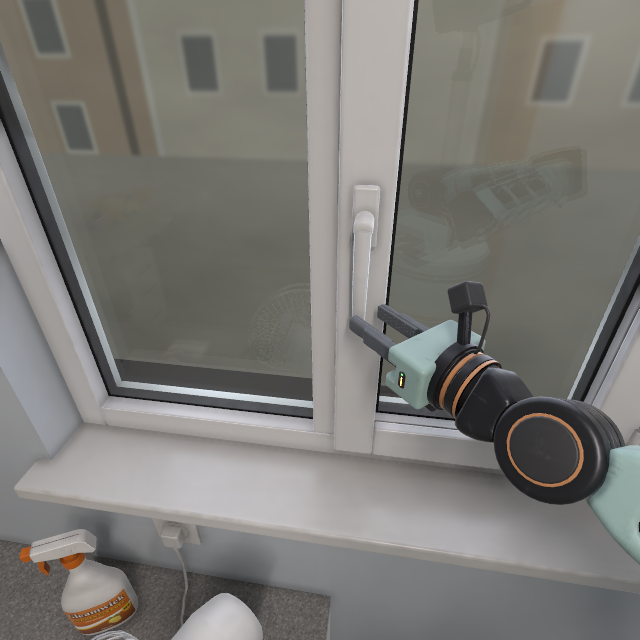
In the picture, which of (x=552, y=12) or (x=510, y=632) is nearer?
(x=510, y=632)

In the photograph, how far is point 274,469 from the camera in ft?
2.29

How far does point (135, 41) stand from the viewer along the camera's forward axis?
6.287 feet

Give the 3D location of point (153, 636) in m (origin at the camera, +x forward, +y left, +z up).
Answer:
(0.772, 0.310, -0.590)

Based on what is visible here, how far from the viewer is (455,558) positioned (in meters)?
0.58

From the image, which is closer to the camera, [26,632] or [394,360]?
[394,360]

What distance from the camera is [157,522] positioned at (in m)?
0.76

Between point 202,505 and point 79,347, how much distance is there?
1.082 ft

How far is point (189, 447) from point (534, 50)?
6.539 ft

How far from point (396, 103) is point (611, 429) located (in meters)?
0.33

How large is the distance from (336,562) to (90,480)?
0.45m

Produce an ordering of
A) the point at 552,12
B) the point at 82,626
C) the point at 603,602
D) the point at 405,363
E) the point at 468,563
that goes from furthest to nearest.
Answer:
1. the point at 552,12
2. the point at 82,626
3. the point at 603,602
4. the point at 468,563
5. the point at 405,363

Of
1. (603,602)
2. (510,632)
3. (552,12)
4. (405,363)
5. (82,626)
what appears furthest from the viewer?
(552,12)

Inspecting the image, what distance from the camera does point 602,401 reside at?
21.67 inches

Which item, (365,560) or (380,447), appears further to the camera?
(365,560)

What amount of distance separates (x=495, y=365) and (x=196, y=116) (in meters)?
2.13

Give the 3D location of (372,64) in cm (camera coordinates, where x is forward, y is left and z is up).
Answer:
(38.1, -4.8, 23.5)

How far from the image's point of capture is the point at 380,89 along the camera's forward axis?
1.283ft

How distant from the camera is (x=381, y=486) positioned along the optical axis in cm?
67.1

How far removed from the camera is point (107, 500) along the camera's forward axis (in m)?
0.65

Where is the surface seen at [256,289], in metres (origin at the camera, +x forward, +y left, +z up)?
(2.555, 0.392, 0.188)

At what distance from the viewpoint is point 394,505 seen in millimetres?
643

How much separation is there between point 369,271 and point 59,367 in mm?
569
